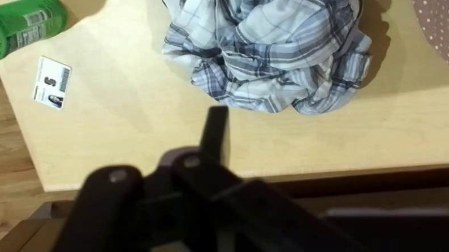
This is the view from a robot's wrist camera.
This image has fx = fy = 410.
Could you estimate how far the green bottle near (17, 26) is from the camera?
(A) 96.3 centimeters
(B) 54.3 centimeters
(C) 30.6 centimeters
B
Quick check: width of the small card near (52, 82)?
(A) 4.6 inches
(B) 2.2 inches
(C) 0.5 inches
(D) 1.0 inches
B
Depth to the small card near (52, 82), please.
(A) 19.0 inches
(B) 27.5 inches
B
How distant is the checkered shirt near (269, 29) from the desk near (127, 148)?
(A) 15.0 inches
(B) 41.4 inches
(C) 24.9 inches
A
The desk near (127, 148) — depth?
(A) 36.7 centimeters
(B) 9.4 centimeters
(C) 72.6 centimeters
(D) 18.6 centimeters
C
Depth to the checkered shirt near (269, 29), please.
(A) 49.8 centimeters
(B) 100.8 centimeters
A
